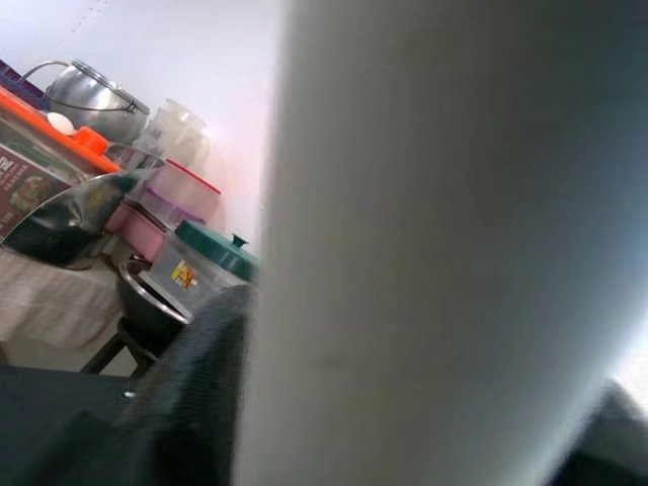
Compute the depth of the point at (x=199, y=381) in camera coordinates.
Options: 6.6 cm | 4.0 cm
6.6 cm
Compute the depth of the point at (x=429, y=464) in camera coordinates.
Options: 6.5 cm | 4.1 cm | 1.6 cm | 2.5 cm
6.5 cm
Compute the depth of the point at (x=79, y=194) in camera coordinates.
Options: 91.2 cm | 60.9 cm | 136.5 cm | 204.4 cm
91.2 cm
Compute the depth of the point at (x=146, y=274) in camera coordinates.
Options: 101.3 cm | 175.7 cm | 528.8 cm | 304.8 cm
101.3 cm
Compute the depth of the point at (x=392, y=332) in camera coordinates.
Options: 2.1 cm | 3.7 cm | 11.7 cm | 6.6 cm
6.6 cm
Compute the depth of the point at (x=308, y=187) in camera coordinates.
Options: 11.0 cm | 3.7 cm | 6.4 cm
11.0 cm
